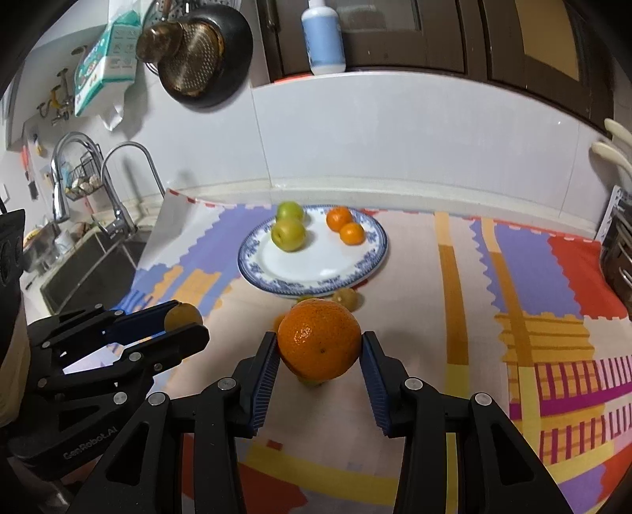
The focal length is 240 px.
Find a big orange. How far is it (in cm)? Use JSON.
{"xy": [319, 338], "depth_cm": 10.2}
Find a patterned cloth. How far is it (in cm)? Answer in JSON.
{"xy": [512, 313], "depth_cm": 22.5}
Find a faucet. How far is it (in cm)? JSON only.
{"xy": [123, 223], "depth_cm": 54.0}
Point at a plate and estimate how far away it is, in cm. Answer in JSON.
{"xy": [326, 265], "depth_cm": 32.7}
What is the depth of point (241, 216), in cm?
46.8
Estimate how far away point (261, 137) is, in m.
0.391
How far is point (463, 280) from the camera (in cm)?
27.6
